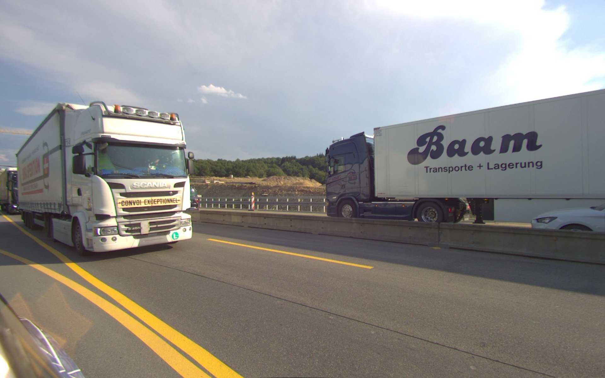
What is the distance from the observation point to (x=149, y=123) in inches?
323

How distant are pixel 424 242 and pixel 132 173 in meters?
7.61

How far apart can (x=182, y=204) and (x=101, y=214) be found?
1.97 metres

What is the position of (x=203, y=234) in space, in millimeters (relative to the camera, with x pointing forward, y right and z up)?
(11501, -3462, -1646)

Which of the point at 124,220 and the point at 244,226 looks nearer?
the point at 124,220

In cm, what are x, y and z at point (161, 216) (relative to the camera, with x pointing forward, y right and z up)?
(824, -357, -72)

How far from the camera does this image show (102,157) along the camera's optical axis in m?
8.56

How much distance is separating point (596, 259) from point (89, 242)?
10401mm

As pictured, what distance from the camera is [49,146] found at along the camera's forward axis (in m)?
9.98

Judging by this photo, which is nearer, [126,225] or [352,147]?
[126,225]

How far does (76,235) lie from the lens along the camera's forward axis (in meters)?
7.67

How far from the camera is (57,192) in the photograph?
908cm

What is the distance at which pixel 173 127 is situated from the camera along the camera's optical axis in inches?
343

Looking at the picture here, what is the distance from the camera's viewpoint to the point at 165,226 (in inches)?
323

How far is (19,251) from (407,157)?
506 inches

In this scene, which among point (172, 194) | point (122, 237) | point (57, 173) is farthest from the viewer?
point (57, 173)

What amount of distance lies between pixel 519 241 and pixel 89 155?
988cm

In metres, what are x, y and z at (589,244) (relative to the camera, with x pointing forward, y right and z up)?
(5.85, 5.43, -1.02)

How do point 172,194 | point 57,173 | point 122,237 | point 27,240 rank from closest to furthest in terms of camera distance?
point 122,237 < point 172,194 < point 57,173 < point 27,240

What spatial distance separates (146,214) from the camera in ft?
26.5

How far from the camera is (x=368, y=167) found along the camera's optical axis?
535 inches

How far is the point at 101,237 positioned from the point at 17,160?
16.4 m

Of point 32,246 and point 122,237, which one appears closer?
point 122,237
